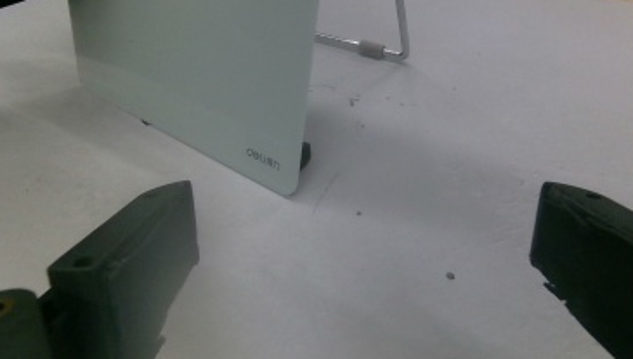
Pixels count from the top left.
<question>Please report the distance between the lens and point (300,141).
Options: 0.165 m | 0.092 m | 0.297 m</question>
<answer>0.165 m</answer>
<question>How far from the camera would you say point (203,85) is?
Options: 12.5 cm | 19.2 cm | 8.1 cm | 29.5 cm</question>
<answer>19.2 cm</answer>
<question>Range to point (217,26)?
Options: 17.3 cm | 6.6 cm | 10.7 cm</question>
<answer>17.3 cm</answer>
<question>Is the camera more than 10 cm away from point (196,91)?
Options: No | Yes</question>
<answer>Yes</answer>
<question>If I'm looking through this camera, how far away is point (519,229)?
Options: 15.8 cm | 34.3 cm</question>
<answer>15.8 cm</answer>
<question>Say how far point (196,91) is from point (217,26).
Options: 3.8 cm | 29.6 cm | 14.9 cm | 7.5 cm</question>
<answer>3.8 cm</answer>
